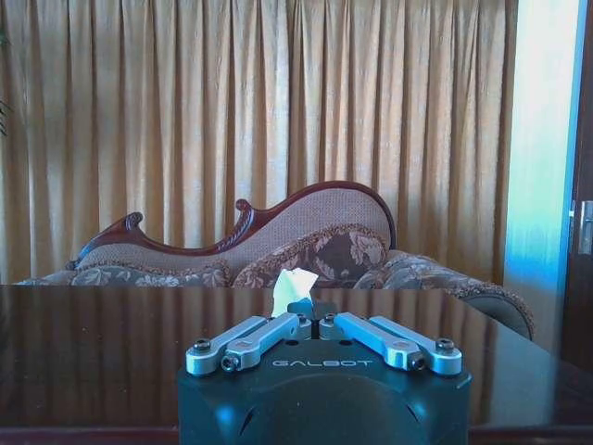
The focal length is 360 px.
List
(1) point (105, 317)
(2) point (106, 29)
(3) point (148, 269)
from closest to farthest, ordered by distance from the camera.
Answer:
(1) point (105, 317) → (3) point (148, 269) → (2) point (106, 29)

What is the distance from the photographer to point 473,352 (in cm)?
45.2

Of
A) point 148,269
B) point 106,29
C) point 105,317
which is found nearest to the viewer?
point 105,317

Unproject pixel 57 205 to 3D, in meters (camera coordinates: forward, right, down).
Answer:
(2.375, -1.553, -0.126)

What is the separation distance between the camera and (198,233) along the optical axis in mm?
2411

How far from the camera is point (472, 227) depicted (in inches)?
99.78

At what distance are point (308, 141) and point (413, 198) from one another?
2.721 ft

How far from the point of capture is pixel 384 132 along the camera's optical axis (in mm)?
2476

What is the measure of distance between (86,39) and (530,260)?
2950 mm

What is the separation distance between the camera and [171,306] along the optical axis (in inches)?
23.75

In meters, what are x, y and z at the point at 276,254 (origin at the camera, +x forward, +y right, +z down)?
(1.682, -0.075, 0.139)

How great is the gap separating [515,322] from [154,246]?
1619 millimetres

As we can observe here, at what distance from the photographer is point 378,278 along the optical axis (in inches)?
55.54

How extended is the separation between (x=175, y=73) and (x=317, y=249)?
1570 millimetres

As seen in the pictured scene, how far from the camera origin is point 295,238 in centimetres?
181.1

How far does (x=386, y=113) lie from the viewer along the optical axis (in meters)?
2.47

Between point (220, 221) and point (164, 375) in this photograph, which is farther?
point (220, 221)

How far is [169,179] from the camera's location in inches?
94.03

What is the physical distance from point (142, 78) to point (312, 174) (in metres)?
1.28

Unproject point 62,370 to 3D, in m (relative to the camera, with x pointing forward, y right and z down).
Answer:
(0.386, -0.248, 0.157)

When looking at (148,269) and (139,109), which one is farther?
(139,109)

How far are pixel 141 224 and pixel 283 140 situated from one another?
1085 mm

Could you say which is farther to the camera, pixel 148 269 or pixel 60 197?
pixel 60 197
